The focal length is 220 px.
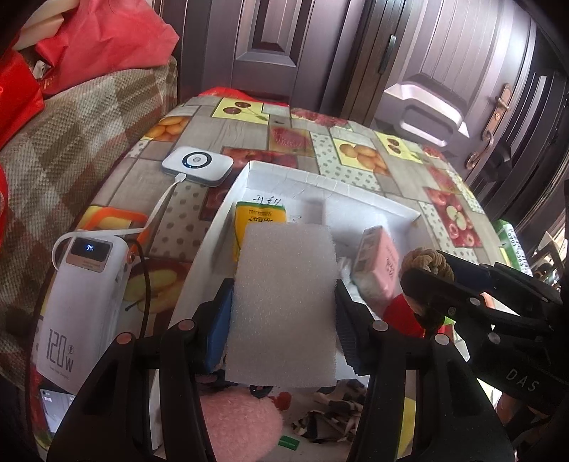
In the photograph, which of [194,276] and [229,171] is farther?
[229,171]

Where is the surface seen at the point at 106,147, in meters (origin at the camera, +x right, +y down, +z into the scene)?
(-0.344, -0.167, 0.302)

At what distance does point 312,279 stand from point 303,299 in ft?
0.04

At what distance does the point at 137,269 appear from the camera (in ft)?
0.61

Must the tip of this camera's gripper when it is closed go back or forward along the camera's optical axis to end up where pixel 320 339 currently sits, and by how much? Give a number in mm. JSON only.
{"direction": "back", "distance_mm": 37}

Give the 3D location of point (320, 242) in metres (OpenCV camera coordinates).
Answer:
(0.022, 0.006, 0.121)

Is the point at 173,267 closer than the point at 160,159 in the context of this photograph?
Yes

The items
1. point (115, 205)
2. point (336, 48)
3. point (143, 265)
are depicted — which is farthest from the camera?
point (336, 48)

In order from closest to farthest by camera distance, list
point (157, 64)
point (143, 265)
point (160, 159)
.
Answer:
point (143, 265) < point (160, 159) < point (157, 64)

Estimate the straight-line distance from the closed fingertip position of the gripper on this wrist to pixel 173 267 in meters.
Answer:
0.13

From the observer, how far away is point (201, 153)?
0.29 m

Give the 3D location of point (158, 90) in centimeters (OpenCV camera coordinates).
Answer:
(-28.2, -32.6, 36.6)

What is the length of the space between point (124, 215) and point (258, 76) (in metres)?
0.68

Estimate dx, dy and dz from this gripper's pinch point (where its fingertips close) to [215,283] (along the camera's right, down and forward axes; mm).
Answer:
(-59, 11, 58)

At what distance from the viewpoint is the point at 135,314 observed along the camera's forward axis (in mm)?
158

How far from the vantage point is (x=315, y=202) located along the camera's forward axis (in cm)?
27.8

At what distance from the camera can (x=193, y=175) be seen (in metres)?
0.26

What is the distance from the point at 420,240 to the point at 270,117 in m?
0.38

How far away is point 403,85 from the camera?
23.48 inches

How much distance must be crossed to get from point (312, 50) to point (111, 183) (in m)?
0.70

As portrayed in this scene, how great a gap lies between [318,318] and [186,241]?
171 mm

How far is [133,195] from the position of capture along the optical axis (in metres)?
0.23

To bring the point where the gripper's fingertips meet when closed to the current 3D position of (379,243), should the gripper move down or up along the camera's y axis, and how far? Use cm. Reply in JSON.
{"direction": "up", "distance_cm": 2.4}

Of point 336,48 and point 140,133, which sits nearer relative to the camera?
point 140,133

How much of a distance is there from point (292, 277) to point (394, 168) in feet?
1.38

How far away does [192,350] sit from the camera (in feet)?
0.22

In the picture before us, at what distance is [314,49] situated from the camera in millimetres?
531
